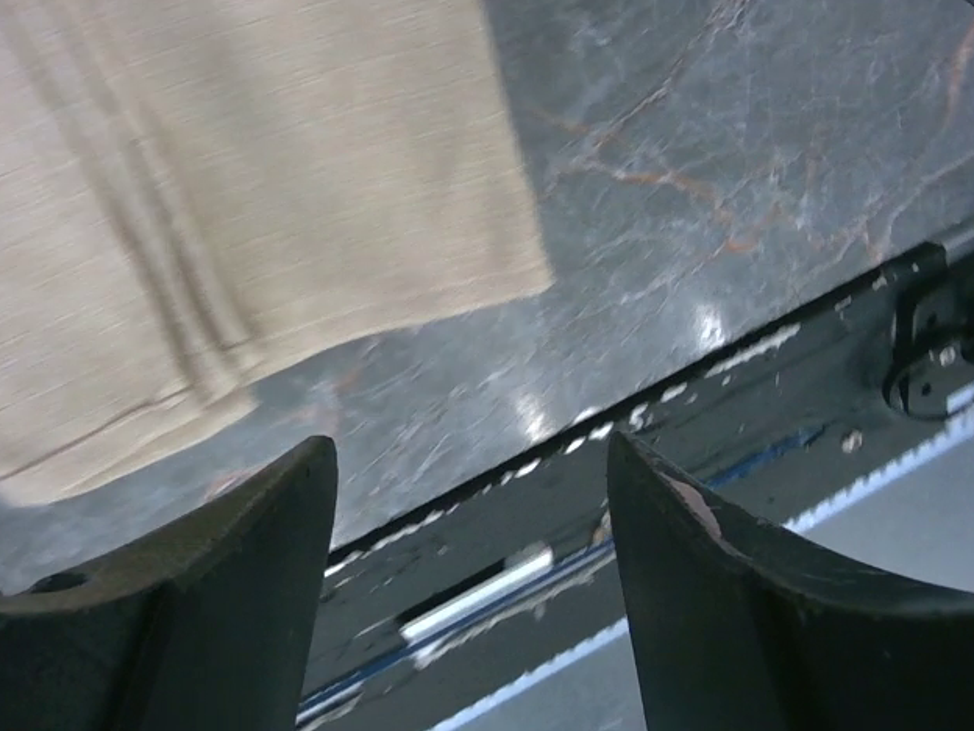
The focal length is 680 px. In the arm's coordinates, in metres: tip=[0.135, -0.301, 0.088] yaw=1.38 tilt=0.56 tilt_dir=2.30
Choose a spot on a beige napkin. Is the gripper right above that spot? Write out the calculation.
Beige napkin: at (152, 186)
Going straight down, the gripper lands at: (383, 328)
Offset right in the image ~ -0.058 m
Offset up in the image ~ 0.049 m
Image right, in the arm's axes = (cos(yaw), sin(yaw)) = (cos(1.38), sin(1.38)) = (0.190, 0.982)
Image up, in the arm's axes = (-sin(yaw), cos(yaw)) = (-0.982, 0.190)
Move = offset right * image right + offset up * image up = -0.058 * (0.190, 0.982) + 0.049 * (-0.982, 0.190) = (-0.059, -0.048) m
Goal = tip + move = (0.135, -0.301) + (-0.059, -0.048) = (0.076, -0.349) m
Distance to move = sqrt((-0.059)**2 + (-0.048)**2) = 0.076 m
Lined up (within 0.02 m)? 0.076 >= 0.02, so no
